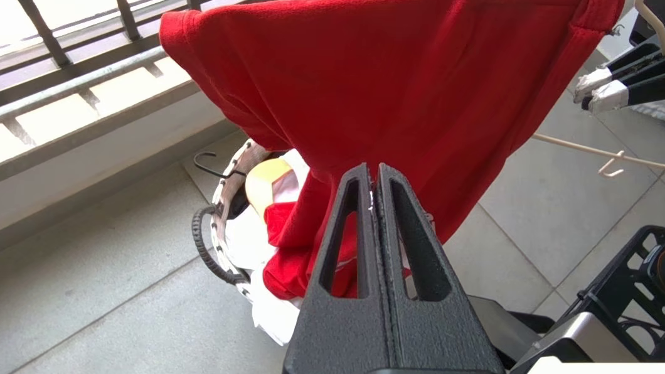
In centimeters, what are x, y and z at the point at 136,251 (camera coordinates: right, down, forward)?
(-45.4, 15.1, 93.7)

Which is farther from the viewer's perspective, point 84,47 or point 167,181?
point 167,181

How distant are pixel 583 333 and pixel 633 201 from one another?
97.9cm

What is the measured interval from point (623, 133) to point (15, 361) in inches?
71.26

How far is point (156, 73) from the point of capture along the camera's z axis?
81.8 centimetres

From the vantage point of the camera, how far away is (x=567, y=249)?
1156 mm

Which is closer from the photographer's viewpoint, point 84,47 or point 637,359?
point 637,359

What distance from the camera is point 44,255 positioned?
89.8 centimetres

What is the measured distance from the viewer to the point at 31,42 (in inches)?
27.94

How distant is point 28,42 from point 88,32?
0.320 feet

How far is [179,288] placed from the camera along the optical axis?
922mm

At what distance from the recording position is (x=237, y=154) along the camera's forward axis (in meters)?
0.71

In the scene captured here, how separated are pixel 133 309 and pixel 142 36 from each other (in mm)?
571

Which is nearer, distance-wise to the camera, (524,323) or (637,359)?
(637,359)

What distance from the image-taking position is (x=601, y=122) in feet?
4.56

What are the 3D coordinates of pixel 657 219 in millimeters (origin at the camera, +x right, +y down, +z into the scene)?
(1025, 104, 1265)

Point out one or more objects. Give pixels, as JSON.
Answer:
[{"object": "hanging cloth", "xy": [404, 76]}]

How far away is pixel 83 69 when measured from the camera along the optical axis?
0.75m
